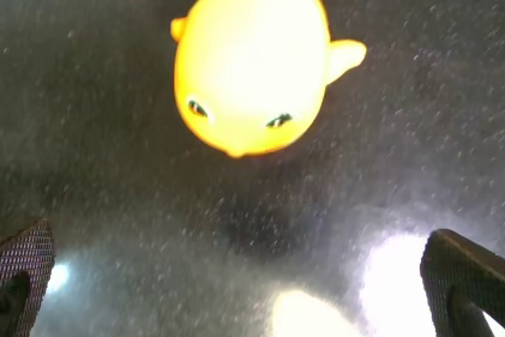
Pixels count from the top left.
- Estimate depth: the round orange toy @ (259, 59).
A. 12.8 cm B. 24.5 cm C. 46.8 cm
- A
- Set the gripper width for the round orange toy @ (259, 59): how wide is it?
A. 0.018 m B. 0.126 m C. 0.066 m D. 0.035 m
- C
